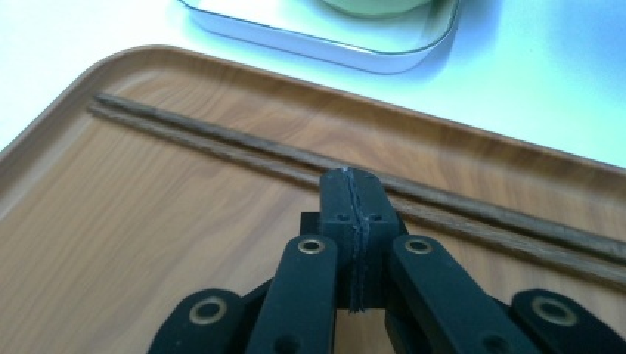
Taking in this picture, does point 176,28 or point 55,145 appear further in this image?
point 176,28

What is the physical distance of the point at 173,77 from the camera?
0.158 metres

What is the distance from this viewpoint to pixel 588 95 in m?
0.143

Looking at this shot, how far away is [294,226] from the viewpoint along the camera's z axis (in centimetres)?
12.0

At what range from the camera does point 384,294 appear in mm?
78

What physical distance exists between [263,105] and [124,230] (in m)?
0.077

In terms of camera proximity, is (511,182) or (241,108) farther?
(241,108)

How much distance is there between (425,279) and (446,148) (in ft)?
0.272

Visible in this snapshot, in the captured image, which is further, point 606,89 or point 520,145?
point 606,89

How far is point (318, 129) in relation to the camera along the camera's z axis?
140mm

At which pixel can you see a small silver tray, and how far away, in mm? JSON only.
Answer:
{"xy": [310, 37], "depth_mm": 149}

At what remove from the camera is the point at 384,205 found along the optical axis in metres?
0.083

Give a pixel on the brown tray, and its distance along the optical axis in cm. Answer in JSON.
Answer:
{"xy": [111, 244], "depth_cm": 12.0}

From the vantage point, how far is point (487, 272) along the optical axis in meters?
0.109

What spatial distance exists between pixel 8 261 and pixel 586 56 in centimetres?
26.3

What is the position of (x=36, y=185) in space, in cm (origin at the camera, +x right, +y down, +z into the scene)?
(-11.6, 0.3, 13.3)

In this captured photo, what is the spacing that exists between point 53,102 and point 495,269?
192 mm

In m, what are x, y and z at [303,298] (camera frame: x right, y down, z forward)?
(-0.002, 0.021, 0.056)

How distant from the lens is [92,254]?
4.67 inches
